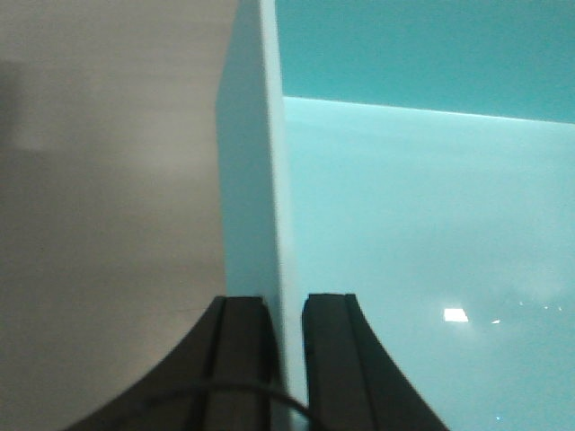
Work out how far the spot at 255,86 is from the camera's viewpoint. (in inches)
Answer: 5.4 in
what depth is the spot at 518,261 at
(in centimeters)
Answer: 23.7 cm
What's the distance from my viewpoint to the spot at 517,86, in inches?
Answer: 9.6 in
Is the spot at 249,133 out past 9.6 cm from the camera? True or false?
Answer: True
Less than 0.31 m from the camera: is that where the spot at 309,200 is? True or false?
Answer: True
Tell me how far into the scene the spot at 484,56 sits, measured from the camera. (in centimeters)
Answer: 23.3 cm
